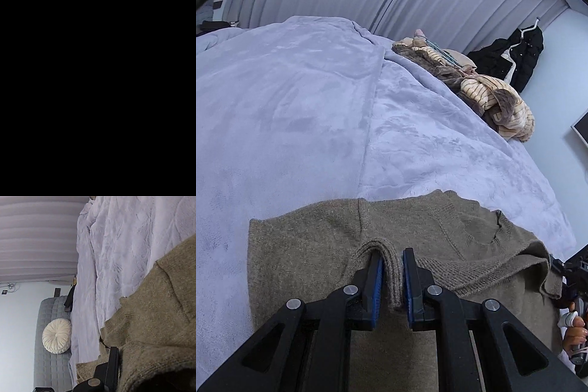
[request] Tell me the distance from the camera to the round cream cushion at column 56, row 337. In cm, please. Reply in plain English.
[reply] Close to 149 cm.
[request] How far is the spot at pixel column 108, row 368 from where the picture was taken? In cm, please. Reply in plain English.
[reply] 9 cm or so.
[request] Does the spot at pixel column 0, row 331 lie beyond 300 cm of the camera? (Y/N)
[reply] N
